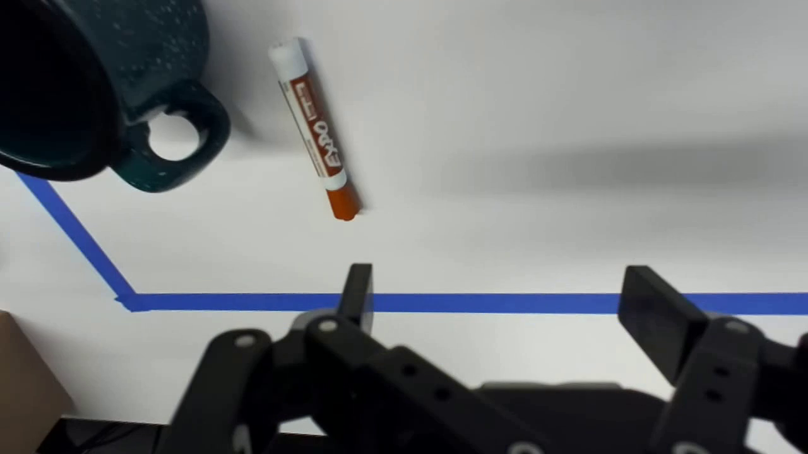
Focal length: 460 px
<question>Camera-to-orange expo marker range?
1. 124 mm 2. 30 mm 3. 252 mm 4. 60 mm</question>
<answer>3</answer>
